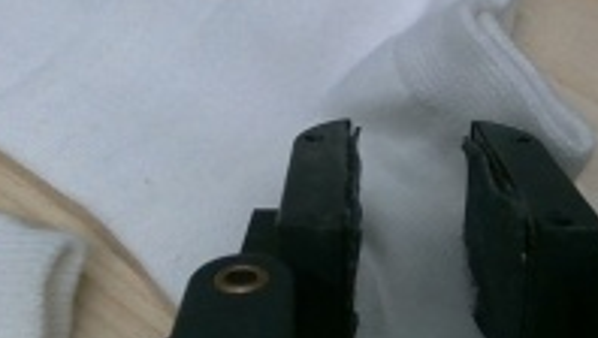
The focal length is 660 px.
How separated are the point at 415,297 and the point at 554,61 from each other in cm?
6.2

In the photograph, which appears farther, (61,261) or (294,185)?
(61,261)

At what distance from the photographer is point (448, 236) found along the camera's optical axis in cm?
9.4

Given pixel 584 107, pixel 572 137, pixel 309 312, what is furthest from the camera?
pixel 584 107

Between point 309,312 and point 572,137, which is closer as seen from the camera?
point 309,312

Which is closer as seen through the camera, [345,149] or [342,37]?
[345,149]

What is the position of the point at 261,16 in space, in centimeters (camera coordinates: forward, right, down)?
(12.4, -0.7, -2.9)

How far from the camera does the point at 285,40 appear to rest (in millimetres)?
120

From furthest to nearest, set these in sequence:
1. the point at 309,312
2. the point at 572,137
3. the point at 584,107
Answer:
the point at 584,107 > the point at 572,137 > the point at 309,312

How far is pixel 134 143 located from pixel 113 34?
29mm

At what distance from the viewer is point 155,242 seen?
0.343ft

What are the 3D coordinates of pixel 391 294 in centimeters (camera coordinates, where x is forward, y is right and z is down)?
(9.2, 1.3, 1.7)

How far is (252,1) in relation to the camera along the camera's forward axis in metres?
0.127

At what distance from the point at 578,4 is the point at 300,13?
59 millimetres

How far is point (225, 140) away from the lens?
109 mm

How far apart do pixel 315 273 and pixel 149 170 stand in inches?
1.76

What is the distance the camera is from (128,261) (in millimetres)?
111

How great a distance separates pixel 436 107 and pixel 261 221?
36 millimetres

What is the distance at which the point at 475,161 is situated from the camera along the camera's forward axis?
0.289 ft

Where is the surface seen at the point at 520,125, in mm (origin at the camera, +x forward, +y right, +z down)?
(97, 34, -7)

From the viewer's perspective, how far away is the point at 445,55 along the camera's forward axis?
0.329 feet

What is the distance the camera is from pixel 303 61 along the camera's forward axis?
4.59 inches

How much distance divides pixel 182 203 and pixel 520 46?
0.242ft
